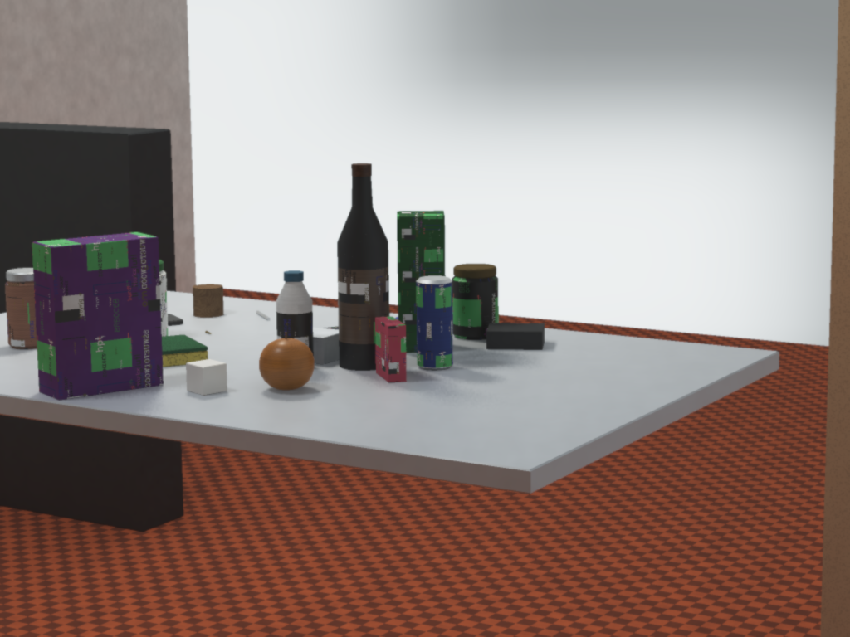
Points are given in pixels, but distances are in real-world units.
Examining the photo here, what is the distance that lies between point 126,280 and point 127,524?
2.396 m

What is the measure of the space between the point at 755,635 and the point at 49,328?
6.748 ft

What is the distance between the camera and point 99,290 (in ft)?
8.587

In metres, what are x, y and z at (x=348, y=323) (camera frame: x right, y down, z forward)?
(-0.113, 0.008, 2.776)

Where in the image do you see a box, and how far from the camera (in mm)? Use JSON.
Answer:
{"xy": [97, 314], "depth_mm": 2621}

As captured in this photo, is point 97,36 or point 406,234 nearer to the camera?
point 406,234

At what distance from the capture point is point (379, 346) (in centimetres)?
273.2

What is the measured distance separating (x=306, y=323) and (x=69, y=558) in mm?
2128

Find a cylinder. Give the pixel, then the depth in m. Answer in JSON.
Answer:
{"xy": [207, 300], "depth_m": 3.221}

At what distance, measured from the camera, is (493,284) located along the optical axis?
2996 mm

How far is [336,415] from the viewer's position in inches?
98.56

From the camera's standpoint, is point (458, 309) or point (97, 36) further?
point (97, 36)

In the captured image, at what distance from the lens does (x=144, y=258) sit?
265.0 centimetres

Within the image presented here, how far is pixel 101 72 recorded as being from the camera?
7.392m

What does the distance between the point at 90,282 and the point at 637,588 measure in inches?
85.21

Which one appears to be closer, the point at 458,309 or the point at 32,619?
the point at 458,309

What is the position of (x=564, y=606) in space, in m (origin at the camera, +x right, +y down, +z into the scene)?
(0.316, 0.656, 4.304)

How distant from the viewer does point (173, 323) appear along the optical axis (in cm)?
315.4

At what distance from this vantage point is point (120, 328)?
2.645 metres
